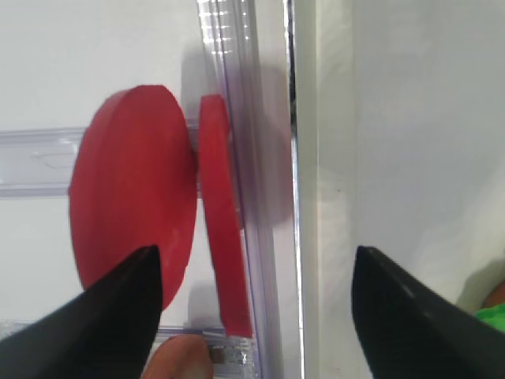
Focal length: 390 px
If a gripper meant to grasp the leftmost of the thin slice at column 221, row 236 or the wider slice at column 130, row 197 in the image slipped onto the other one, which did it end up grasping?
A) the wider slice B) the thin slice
B) the thin slice

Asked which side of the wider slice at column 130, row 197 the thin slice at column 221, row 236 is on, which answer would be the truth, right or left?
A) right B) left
A) right

